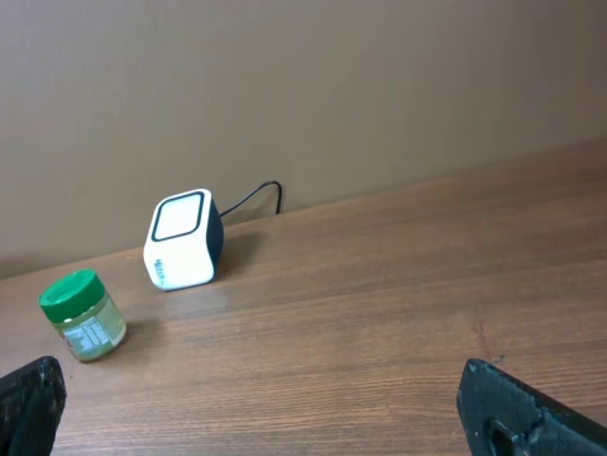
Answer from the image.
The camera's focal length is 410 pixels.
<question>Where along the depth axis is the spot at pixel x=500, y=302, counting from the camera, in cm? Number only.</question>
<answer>36.2</answer>
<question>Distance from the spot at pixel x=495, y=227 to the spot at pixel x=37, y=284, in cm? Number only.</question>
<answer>70.8</answer>
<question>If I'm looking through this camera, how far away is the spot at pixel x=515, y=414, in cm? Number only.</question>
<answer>7.9</answer>
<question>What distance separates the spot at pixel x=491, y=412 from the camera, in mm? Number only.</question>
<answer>87</answer>
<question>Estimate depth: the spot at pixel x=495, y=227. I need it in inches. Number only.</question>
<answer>18.2</answer>
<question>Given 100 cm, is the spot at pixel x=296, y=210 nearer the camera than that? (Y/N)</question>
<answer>Y</answer>
